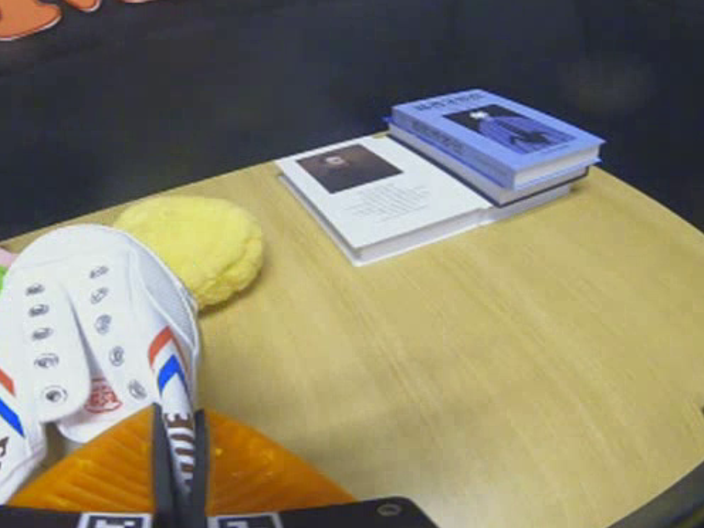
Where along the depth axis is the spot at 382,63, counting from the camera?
It's 731 millimeters away.
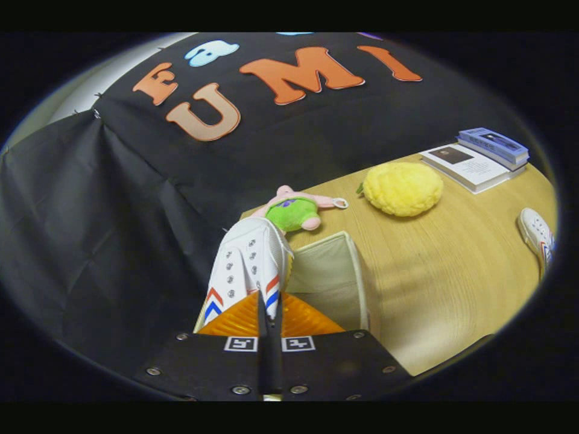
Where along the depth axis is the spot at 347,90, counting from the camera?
It's 497 millimeters away.
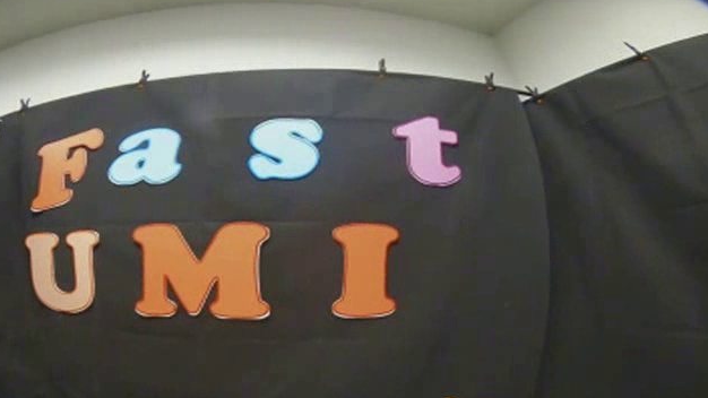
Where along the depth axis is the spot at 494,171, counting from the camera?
It's 939 millimeters away.
